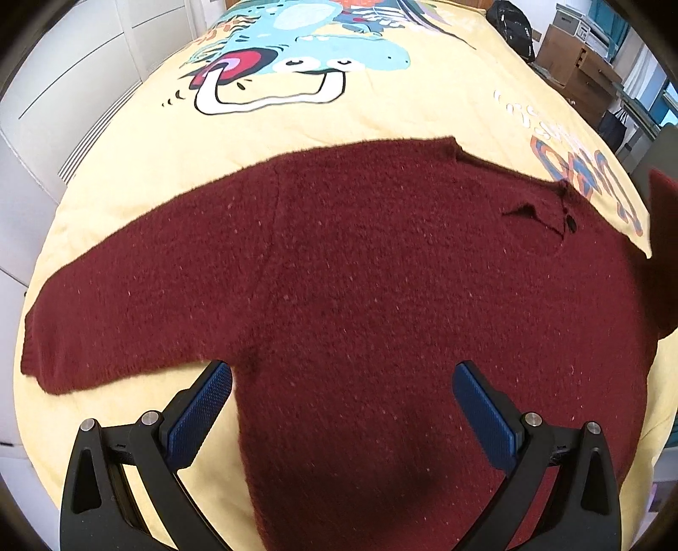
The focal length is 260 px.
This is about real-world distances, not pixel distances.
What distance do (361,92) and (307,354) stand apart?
0.34 m

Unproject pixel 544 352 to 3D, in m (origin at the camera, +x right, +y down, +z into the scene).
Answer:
(0.171, 0.056, 0.165)

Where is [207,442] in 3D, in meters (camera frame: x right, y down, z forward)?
(-0.098, 0.114, 0.146)

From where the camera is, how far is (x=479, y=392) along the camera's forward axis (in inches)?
3.19

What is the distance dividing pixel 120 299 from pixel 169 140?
228 mm

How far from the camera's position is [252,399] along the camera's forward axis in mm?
154

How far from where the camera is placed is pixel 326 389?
0.16 metres

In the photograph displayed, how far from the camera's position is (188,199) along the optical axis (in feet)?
0.66

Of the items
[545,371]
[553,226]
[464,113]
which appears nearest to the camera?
[545,371]

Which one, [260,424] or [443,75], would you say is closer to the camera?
[260,424]

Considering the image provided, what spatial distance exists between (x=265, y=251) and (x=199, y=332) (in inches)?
3.03

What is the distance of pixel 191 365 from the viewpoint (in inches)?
6.46

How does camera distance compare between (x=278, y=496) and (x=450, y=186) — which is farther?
(x=450, y=186)

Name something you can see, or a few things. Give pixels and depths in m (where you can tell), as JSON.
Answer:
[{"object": "yellow bedspread", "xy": [381, 114], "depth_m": 0.262}, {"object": "dark red knitted sweater", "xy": [360, 276], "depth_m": 0.182}, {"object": "black bag", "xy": [513, 25]}]

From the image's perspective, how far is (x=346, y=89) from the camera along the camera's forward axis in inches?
11.26

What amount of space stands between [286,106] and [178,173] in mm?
157

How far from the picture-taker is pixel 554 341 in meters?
0.17

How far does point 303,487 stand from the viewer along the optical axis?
0.439ft
